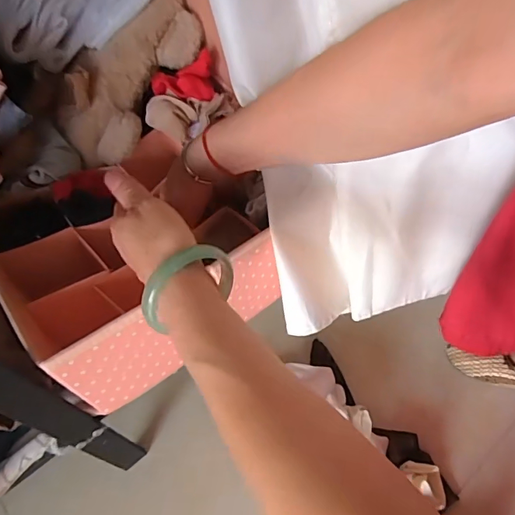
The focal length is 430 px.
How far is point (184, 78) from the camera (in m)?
0.472
